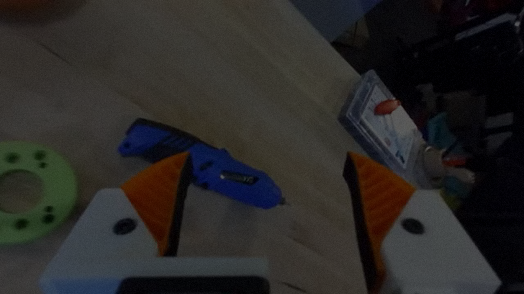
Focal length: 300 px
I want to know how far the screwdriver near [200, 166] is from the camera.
13.1 inches
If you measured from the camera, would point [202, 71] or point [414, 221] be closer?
point [414, 221]
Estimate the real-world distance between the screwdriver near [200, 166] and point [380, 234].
9.6 inches
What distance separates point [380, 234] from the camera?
4.7 inches
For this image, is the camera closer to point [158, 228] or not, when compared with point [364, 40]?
yes
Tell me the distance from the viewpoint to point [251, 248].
15.4 inches
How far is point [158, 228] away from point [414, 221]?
4.1 inches
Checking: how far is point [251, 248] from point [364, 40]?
70.9 inches
